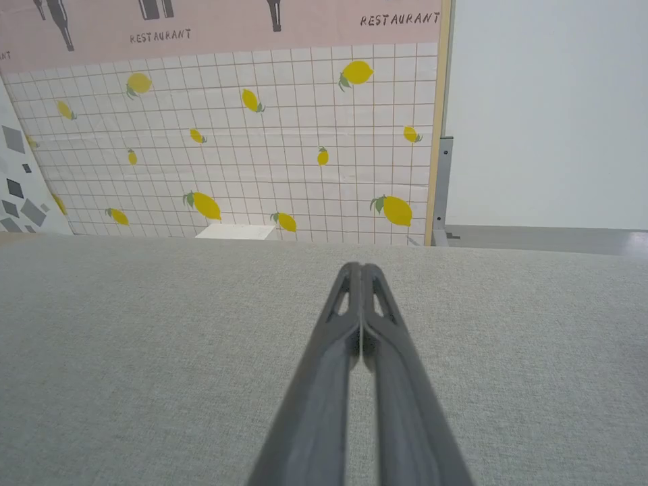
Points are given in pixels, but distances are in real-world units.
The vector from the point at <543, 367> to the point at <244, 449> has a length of 0.225 m.
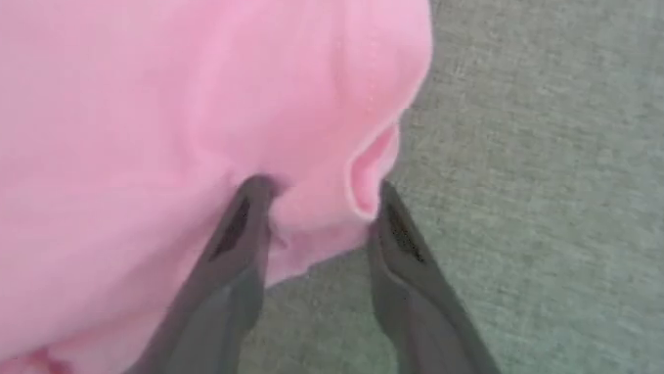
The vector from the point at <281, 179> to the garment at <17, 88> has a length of 0.064 m.
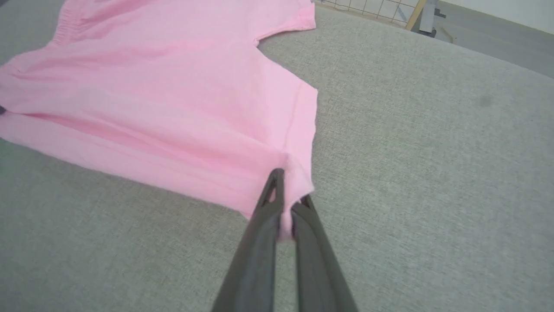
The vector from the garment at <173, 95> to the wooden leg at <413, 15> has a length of 0.775 m.
